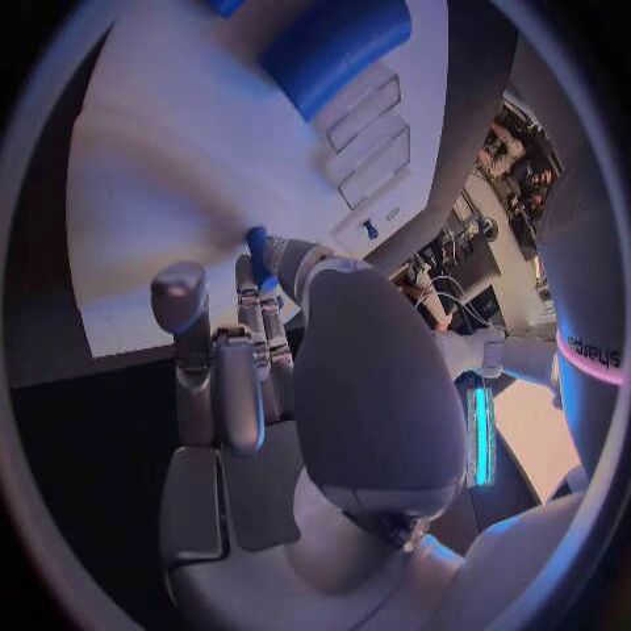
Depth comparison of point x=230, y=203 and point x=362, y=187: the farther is point x=362, y=187.
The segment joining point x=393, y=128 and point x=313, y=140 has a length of 5.7 cm.
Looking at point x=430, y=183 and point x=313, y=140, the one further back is point x=430, y=183.
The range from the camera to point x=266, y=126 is 7.4 cm.
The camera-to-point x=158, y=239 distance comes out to 8.7 cm.
